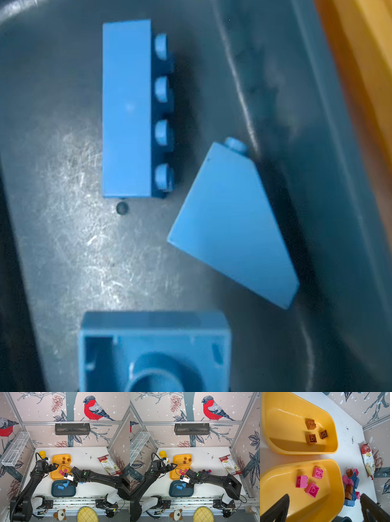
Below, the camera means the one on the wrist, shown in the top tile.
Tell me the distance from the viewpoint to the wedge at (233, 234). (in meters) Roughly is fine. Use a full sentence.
The wedge at (233, 234) sits 0.14 meters from the camera.
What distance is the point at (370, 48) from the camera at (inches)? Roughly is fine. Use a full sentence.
From the lens, the point at (370, 48) is about 5 inches away.
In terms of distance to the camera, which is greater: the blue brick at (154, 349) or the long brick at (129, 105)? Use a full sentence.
Of the two, the blue brick at (154, 349) and the long brick at (129, 105), the farther is the long brick.
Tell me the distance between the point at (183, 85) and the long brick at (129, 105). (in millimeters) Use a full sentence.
distance from the point at (183, 85) to the long brick at (129, 105) is roughly 39 millimeters
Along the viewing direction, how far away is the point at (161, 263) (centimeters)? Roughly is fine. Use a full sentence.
The point at (161, 263) is at a depth of 18 centimeters.
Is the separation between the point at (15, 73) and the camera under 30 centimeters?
yes
